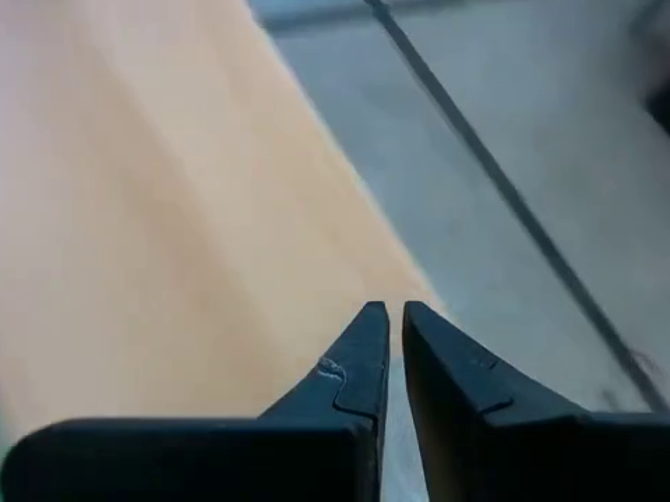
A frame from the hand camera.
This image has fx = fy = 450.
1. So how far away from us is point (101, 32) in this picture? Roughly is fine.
Approximately 267 millimeters
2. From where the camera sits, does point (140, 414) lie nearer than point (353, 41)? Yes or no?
Yes
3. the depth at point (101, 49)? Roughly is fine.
Approximately 262 millimeters
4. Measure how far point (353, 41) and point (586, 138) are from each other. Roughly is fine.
Approximately 1050 millimeters
